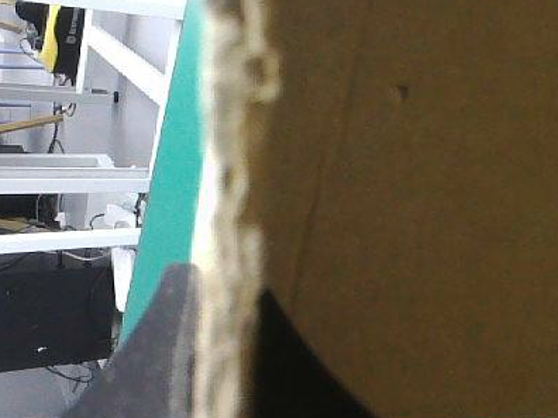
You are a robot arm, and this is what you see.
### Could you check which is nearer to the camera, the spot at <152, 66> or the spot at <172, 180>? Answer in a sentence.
The spot at <172, 180> is closer.

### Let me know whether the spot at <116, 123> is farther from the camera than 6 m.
nope

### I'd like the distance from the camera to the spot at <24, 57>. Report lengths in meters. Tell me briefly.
3.41 m, roughly.

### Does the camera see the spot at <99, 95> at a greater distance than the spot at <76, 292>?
yep

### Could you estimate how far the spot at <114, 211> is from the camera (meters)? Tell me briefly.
Somewhere near 2.44 m.

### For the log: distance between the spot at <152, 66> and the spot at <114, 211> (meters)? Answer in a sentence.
I get 0.53 m.

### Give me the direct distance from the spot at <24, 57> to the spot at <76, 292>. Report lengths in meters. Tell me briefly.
Roughly 1.65 m.

